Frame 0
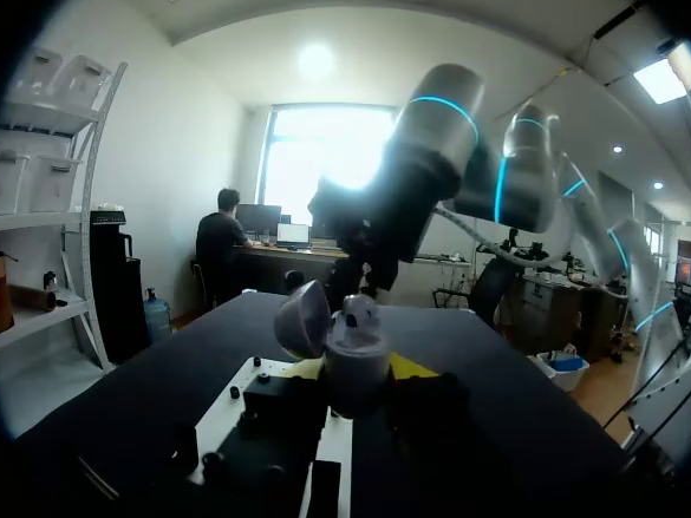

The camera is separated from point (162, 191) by 1.58 m.
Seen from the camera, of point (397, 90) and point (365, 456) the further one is point (397, 90).
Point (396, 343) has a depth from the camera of 0.44 m.
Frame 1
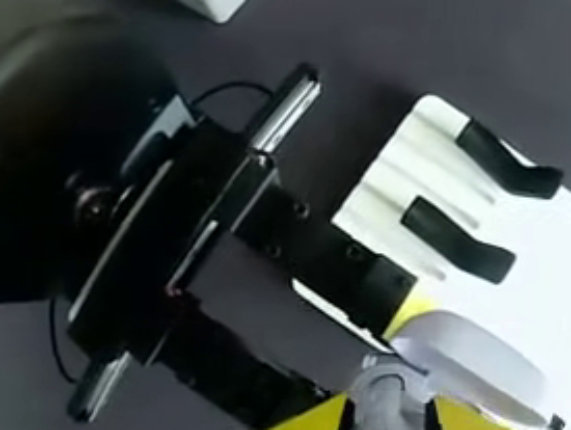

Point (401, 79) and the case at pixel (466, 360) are 0.24 m apart.
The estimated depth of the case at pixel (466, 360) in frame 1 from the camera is 0.09 m.
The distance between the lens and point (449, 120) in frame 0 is 0.20 m.
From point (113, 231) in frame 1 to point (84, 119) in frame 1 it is 0.04 m.
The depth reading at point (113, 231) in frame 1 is 0.12 m.
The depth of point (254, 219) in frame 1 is 0.13 m.
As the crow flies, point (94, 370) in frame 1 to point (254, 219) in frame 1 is 0.07 m.
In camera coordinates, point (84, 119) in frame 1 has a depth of 0.08 m.
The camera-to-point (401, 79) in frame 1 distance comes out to 0.29 m.
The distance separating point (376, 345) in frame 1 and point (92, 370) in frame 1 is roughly 0.18 m.
